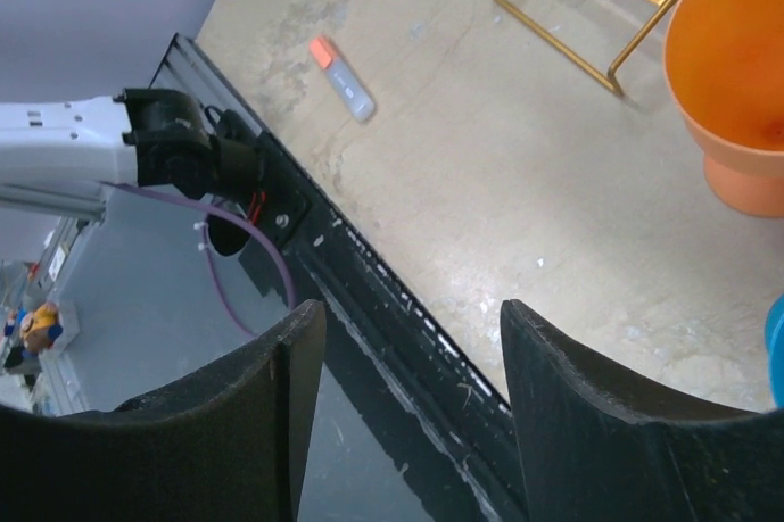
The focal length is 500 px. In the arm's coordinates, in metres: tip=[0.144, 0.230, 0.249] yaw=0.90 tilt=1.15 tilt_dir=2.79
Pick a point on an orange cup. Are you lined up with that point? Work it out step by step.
Orange cup: pixel (778, 39)
Spot straight below the gripper: (608, 322)
Error right in the picture ≈ 0.106 m
Error up in the picture ≈ 0.120 m
Picture right, in the arm's axes = (cos(yaw), sin(yaw)) = (cos(0.90), sin(0.90)) = (0.622, 0.783)
Picture up, in the arm's axes = (-sin(yaw), cos(yaw)) = (-0.783, 0.622)
Move = error right × picture right + error up × picture up = 0.106 × (0.622, 0.783) + 0.120 × (-0.783, 0.622) = (-0.028, 0.158) m
Target = tip + move = (0.144, 0.230) + (-0.028, 0.158) = (0.116, 0.388) m
Distance to move = √((-0.028)² + 0.158²) = 0.160 m
Lined up (within 0.02 m)? 0.160 ≥ 0.02, so no
